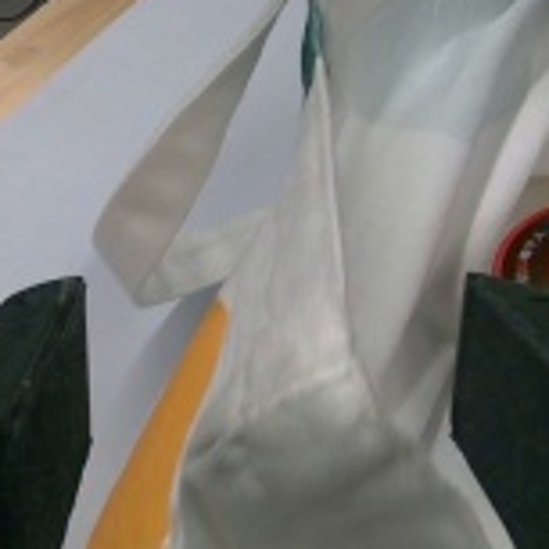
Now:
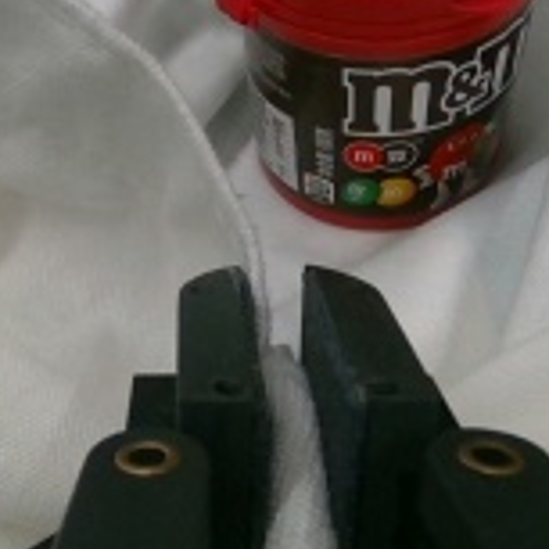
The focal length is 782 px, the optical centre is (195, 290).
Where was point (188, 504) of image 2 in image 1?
on the gripper
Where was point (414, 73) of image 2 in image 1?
out of view
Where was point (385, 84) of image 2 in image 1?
out of view
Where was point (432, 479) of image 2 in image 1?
on the gripper
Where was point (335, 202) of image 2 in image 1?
out of view
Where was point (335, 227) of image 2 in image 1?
out of view
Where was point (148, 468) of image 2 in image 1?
on the gripper
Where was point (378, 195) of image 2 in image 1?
out of view
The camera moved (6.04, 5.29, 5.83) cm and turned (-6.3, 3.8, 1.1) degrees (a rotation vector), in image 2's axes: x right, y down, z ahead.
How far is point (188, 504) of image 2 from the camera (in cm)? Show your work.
In image 1: it moves with the camera, so can't triangulate
Depth by eye ≈ 6.5 cm
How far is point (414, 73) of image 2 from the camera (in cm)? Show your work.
In image 1: out of view, so can't triangulate
Depth by eye ≈ 15.3 cm
